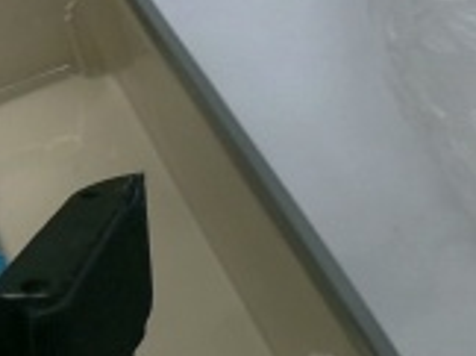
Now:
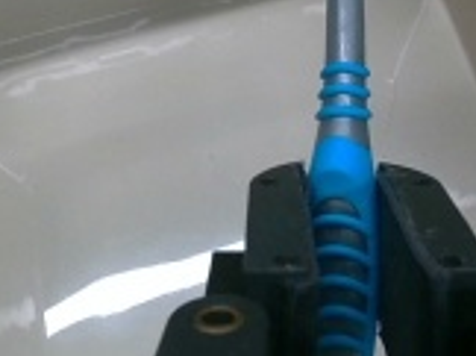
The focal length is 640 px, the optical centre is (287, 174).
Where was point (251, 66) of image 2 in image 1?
out of view
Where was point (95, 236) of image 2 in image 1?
out of view
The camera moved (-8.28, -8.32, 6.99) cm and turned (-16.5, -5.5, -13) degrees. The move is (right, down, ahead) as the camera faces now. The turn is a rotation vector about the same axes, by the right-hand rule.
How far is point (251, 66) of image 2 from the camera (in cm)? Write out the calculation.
In image 1: out of view, so can't triangulate
Depth by eye ≈ 20.5 cm
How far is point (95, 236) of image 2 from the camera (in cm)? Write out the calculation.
In image 1: out of view, so can't triangulate
Depth by eye ≈ 18.8 cm
